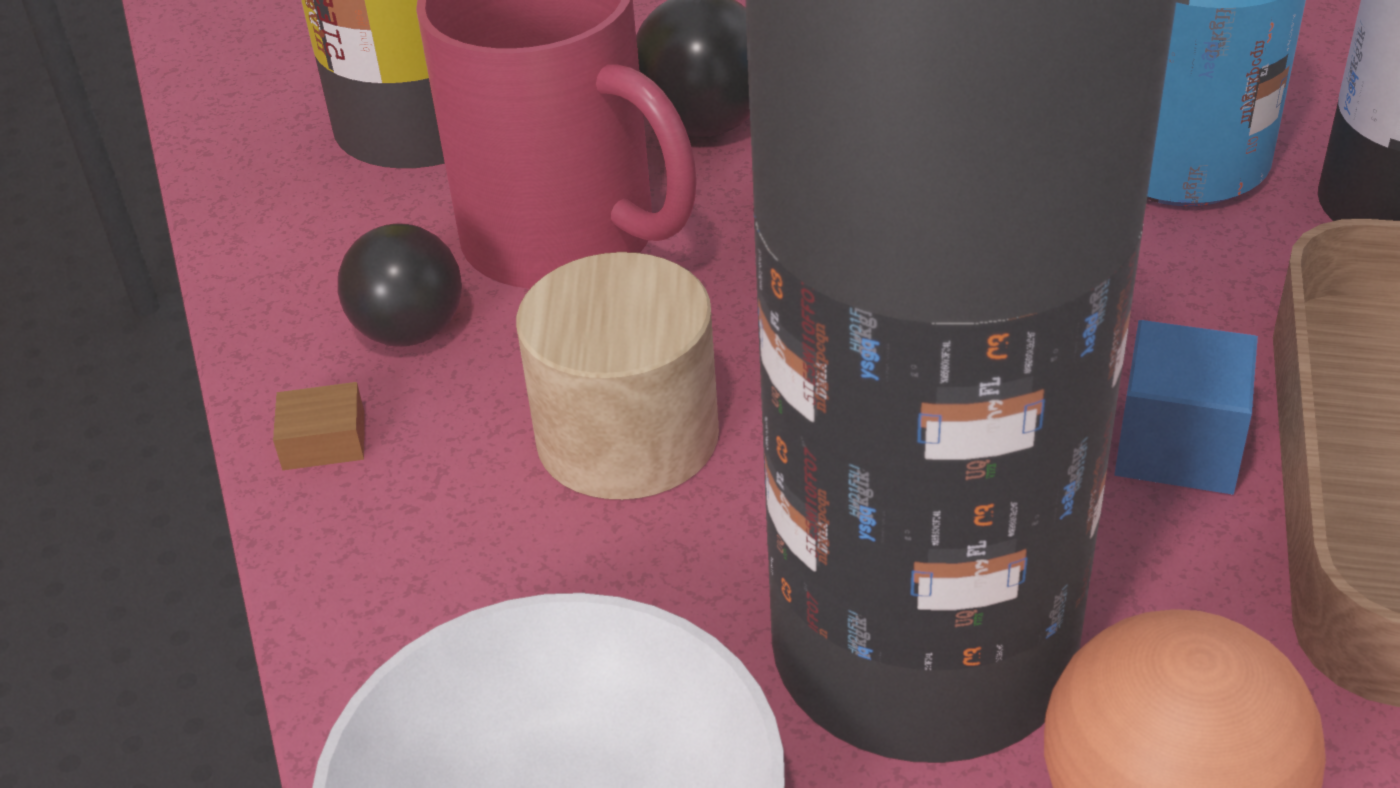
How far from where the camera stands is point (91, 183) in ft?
5.510

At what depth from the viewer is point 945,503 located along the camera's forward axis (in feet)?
1.287

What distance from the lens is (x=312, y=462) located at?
55.8 centimetres

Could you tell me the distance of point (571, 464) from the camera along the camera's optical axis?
53.4 cm

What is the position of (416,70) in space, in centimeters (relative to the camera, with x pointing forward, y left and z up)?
(65.5, 10.9, 12.4)

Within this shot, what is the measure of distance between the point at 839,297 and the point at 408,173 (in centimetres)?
35.8

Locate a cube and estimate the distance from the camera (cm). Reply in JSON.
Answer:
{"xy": [1187, 406], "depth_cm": 50.8}

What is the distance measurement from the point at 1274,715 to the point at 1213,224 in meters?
0.279

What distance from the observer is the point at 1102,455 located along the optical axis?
1.351 ft

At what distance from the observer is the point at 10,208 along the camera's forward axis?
195.3 centimetres

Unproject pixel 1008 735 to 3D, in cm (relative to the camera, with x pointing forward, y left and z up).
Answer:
(45.9, -8.3, -9.2)

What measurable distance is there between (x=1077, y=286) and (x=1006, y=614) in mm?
101

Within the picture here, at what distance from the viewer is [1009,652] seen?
1.421ft

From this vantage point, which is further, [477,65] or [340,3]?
[340,3]

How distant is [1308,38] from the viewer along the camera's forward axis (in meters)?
0.719

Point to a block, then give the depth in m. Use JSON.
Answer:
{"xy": [319, 426], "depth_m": 0.553}

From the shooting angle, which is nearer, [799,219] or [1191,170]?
[799,219]

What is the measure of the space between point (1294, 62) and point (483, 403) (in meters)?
0.373
